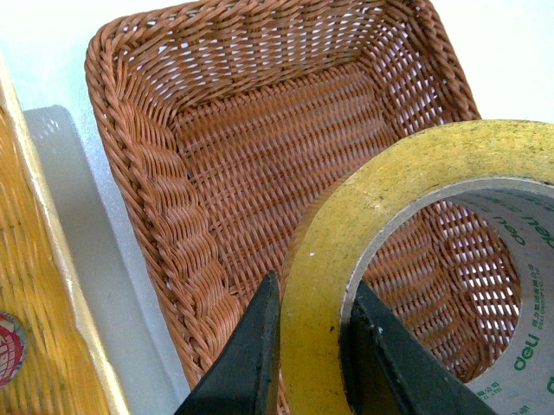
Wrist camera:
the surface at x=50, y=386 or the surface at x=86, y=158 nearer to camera the surface at x=50, y=386
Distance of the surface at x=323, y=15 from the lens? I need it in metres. 0.250 m
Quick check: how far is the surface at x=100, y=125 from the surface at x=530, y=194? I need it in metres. 0.191 m
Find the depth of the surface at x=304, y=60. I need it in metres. 0.275 m
